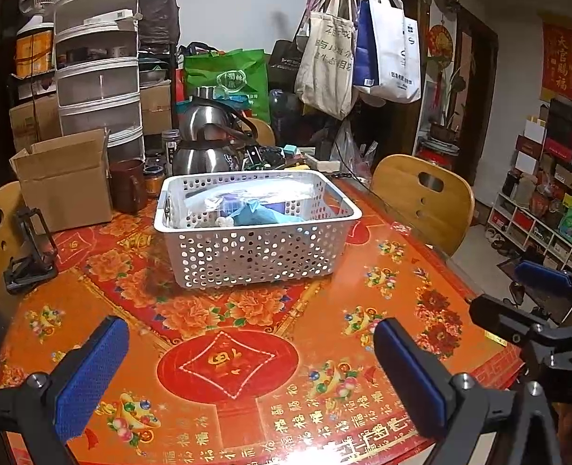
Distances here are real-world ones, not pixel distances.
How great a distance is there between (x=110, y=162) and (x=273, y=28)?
1280 millimetres

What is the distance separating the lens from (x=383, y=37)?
0.803 metres

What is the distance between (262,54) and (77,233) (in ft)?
3.569

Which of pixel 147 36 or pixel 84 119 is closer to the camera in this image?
pixel 84 119

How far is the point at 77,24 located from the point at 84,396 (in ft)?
2.579

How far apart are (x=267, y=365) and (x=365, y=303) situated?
195mm

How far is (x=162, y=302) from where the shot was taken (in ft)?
1.336

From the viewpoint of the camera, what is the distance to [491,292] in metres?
1.693

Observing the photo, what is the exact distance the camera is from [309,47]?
0.897 m

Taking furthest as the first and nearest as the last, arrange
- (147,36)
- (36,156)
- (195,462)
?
(147,36) → (36,156) → (195,462)

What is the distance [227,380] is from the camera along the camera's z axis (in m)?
0.314

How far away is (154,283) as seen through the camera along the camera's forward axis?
44.1 cm

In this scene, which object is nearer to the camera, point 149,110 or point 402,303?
point 402,303

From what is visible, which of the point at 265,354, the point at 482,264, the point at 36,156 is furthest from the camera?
the point at 482,264

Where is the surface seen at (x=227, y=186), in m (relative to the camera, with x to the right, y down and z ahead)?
(-0.100, -0.080, 0.494)

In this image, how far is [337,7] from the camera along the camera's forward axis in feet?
2.697

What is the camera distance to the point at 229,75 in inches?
43.95

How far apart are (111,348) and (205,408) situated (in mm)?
245

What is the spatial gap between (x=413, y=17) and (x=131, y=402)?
2.596 meters

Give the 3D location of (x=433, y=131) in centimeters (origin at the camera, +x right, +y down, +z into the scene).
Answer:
(123.7, -81.9, 206.1)

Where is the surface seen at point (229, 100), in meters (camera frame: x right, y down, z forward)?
(-0.232, -0.576, 1.150)

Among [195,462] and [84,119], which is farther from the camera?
[84,119]

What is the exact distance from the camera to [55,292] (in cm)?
37.3
